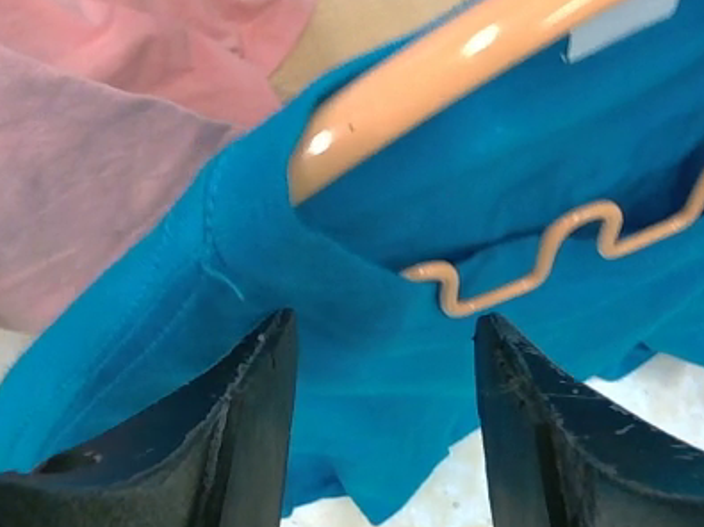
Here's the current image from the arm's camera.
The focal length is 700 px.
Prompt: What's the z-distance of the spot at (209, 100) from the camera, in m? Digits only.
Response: 0.530

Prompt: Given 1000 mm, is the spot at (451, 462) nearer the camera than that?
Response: yes

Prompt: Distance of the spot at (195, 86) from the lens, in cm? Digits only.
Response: 53.3

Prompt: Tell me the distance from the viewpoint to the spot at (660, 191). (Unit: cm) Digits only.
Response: 18.1

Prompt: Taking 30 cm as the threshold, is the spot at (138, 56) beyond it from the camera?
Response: yes

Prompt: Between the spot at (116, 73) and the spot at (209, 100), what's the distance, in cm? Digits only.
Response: 6.8

